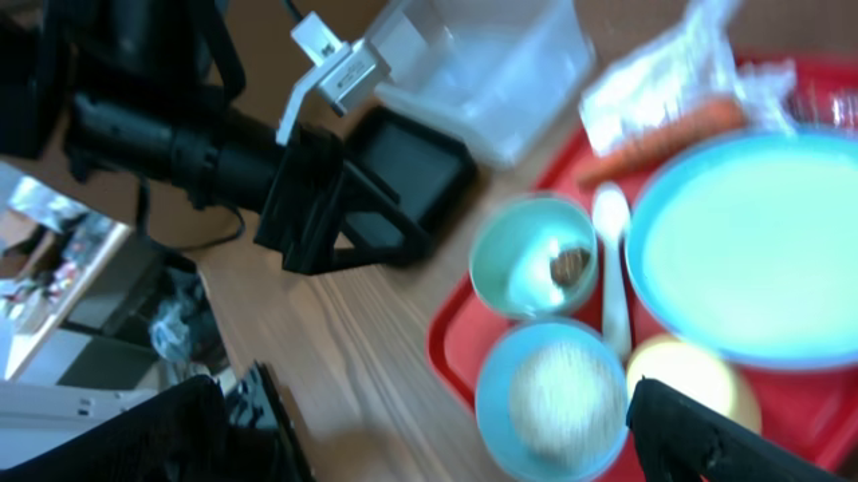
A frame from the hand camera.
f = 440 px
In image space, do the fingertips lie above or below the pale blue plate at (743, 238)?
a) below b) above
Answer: a)
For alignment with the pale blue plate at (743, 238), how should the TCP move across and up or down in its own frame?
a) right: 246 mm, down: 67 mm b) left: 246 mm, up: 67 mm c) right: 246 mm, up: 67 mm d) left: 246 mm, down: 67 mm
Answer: a)
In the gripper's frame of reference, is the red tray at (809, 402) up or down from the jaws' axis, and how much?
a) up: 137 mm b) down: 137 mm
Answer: b)
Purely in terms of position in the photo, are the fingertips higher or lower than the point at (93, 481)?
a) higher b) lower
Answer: a)
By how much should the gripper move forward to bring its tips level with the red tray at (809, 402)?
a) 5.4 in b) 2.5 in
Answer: a)
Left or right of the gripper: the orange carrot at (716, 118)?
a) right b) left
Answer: a)
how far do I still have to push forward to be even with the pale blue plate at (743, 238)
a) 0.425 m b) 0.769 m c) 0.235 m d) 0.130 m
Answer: c)
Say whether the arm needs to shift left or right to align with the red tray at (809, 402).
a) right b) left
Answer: a)
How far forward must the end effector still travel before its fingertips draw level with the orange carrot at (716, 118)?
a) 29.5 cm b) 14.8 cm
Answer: a)
